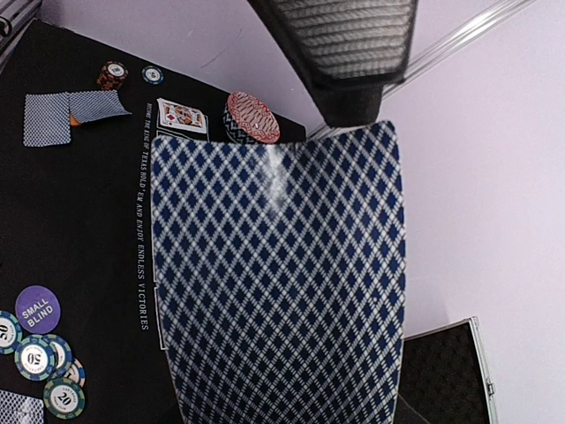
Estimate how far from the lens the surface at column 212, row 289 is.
2.1 inches
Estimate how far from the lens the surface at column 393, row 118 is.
25.2 inches
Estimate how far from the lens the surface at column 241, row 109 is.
19.3 inches
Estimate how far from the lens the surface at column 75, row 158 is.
11.6 inches
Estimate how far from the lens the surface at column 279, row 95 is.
25.4 inches
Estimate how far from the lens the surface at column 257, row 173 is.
2.2 inches
